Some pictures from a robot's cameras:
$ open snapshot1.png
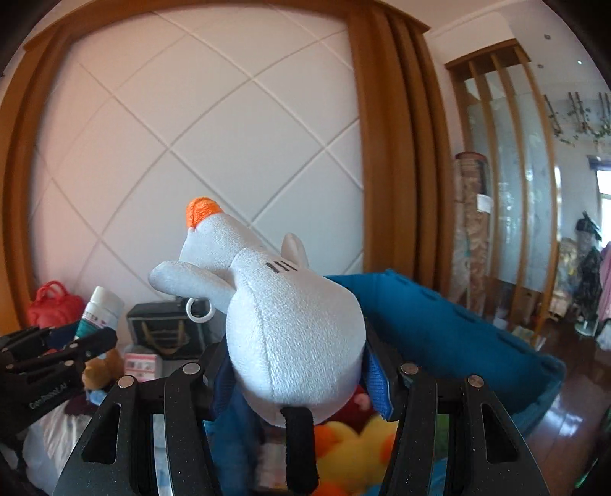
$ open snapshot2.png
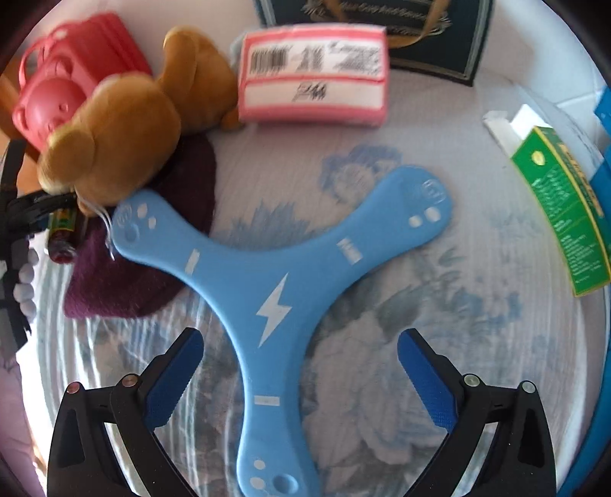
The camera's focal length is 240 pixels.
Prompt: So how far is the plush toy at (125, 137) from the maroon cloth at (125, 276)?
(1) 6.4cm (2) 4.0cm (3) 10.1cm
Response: 3

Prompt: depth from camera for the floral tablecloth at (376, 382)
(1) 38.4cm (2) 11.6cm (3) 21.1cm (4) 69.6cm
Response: 2

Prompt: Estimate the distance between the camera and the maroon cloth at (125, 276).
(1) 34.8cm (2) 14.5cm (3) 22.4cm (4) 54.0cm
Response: 2

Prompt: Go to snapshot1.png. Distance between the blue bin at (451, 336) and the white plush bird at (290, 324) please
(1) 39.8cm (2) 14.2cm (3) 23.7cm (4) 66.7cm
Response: 1

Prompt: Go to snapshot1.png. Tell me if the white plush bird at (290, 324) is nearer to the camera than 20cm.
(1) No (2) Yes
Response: 2

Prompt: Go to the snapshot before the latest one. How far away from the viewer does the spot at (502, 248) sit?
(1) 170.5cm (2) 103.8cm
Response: 2

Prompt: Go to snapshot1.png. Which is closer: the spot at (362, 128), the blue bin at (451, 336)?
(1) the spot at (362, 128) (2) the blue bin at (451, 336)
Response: 2

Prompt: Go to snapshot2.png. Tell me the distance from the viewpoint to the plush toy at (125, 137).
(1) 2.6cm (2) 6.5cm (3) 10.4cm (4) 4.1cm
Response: 3

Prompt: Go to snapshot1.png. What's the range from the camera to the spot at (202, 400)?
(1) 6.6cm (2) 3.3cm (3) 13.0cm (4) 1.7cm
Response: 1

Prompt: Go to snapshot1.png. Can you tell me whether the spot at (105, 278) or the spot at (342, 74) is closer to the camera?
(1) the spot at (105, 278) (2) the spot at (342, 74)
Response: 1

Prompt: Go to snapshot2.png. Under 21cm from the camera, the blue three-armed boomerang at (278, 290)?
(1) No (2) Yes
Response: 2

